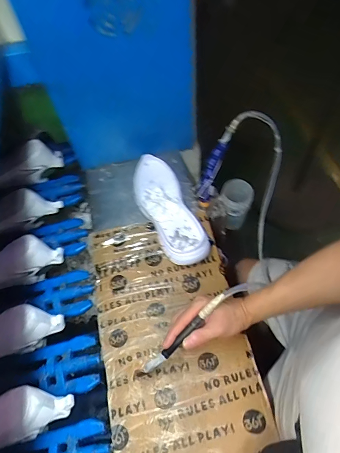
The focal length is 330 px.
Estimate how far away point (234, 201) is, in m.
0.797
